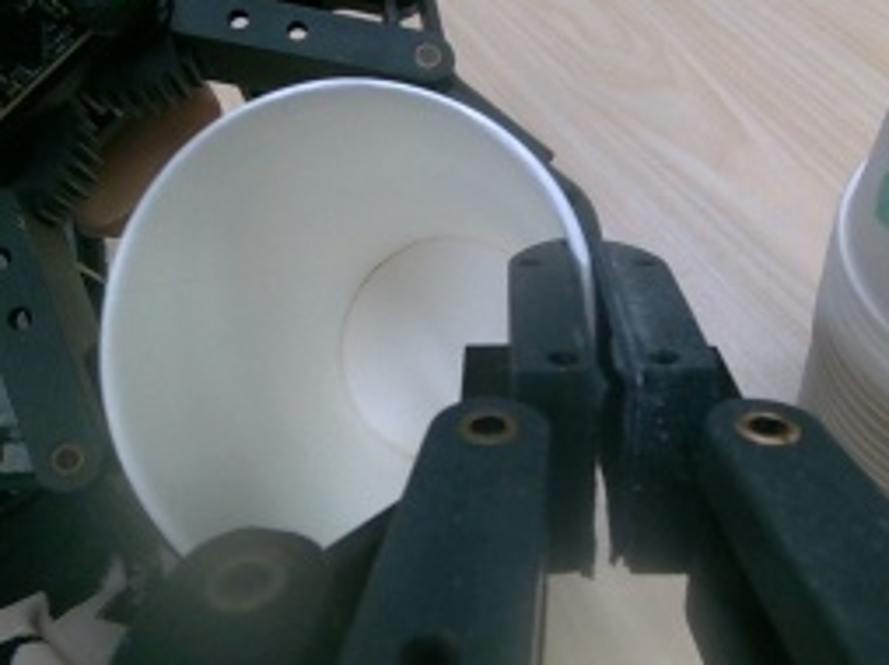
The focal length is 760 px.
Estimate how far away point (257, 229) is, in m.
0.122
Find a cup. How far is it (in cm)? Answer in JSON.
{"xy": [330, 225], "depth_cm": 13.8}
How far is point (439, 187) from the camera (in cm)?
12.9
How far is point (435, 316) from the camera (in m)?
0.165
